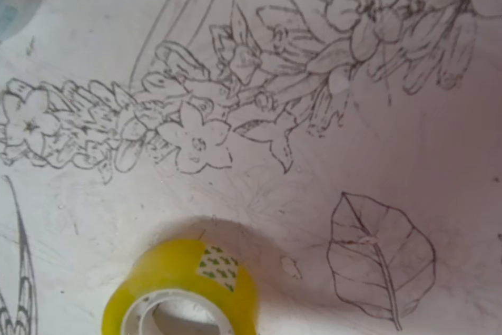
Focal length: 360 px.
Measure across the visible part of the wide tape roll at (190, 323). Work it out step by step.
Physical size ≈ 4.6 cm
Edges: (104, 314), (255, 327)
Size in pixels = √((255 - 104)² + (327 - 314)²) = 152 px
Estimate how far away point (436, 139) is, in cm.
10.2
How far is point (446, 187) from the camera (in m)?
0.11
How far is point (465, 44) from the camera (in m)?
0.09
